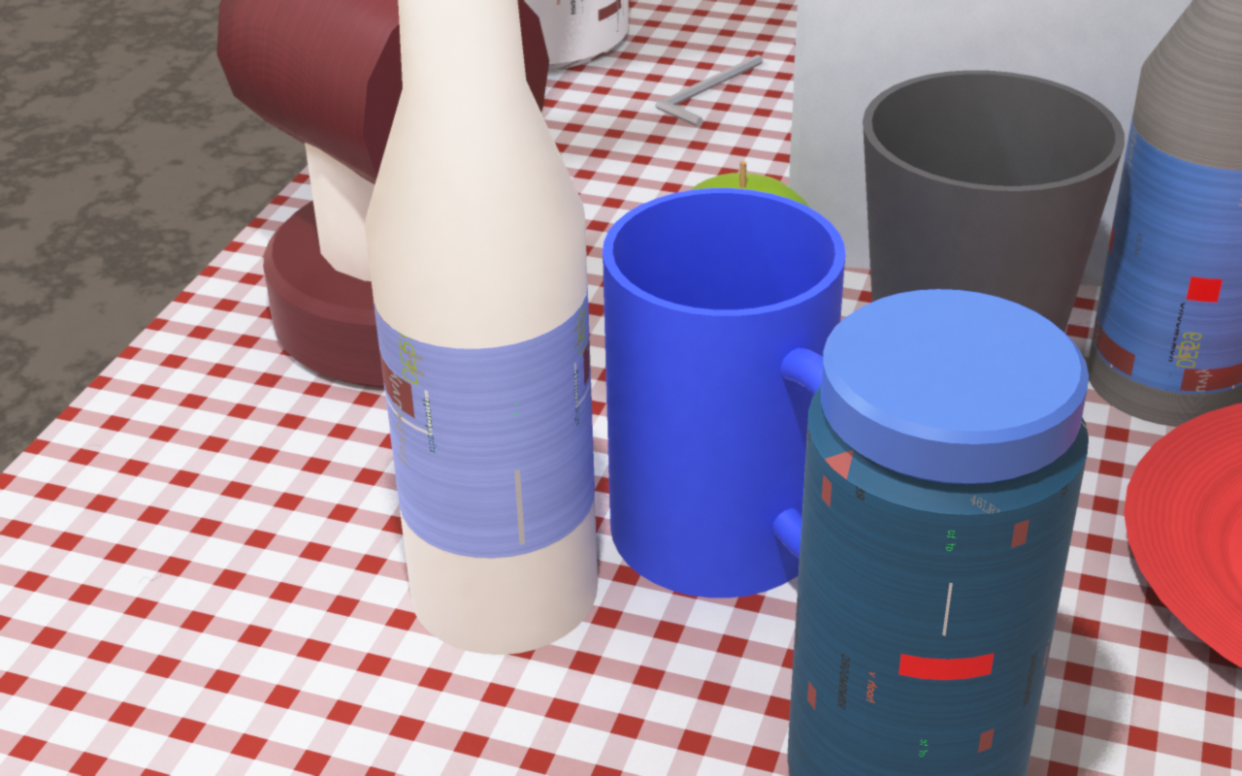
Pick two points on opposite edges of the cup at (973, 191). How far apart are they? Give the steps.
True size ≈ 7.6 cm
Edges: (865, 174), (1102, 212)
Size in pixels = √((1102 − 865)² + (212 − 174)²) = 240 px
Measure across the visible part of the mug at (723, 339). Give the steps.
True size ≈ 12.9 cm
Edges: (723, 188), (723, 598)
Size in pixels = 598 − 188 = 410 px
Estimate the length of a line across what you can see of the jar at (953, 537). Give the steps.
True size ≈ 6.3 cm
Edges: (802, 528), (1069, 544)
Size in pixels = √((1069 − 802)² + (544 − 528)²) = 267 px
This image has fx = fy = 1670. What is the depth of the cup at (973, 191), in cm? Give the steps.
Depth = focal length × true size ÷ size in pixels = 1670 × 7.6 ÷ 240 = 52.9 cm
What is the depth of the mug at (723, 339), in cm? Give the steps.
Depth = focal length × true size ÷ size in pixels = 1670 × 12.9 ÷ 410 = 52.5 cm
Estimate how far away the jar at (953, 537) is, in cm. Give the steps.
Depth = focal length × true size ÷ size in pixels = 1670 × 6.3 ÷ 267 = 39.4 cm
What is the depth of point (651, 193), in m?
0.741
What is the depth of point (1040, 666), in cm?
42.1
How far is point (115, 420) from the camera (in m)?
0.614
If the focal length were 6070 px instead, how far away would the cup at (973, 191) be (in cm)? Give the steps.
Depth = focal length × true size ÷ size in pixels = 6070 × 7.6 ÷ 240 = 192.2 cm
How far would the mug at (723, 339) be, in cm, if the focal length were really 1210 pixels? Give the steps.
Depth = focal length × true size ÷ size in pixels = 1210 × 12.9 ÷ 410 = 38.1 cm
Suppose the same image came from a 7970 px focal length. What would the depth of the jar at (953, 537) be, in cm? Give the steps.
Depth = focal length × true size ÷ size in pixels = 7970 × 6.3 ÷ 267 = 188.1 cm
